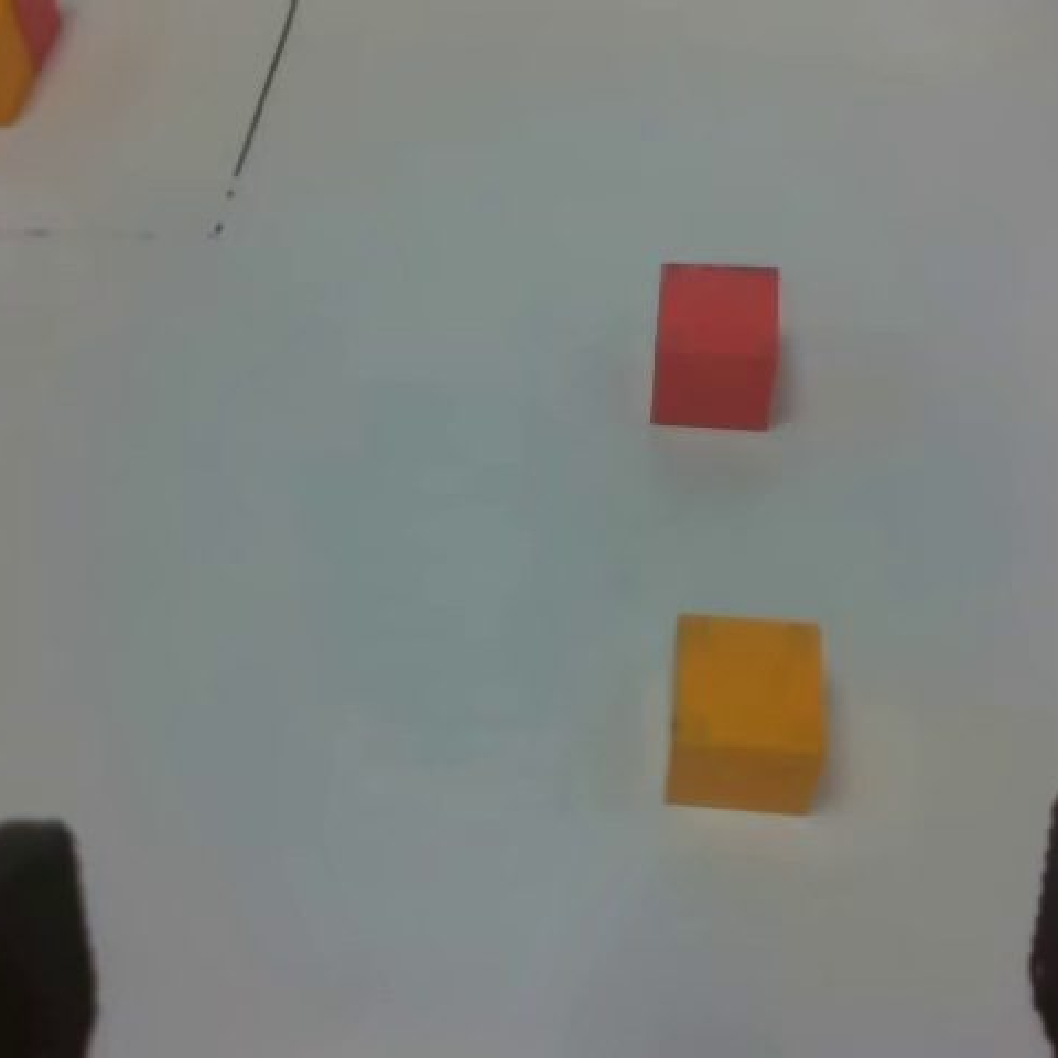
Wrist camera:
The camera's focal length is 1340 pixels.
far object the red block at <715, 344> vs the orange block at <743, 710>: The red block.
breadth of the red block at <715, 344>: 1.6 inches.
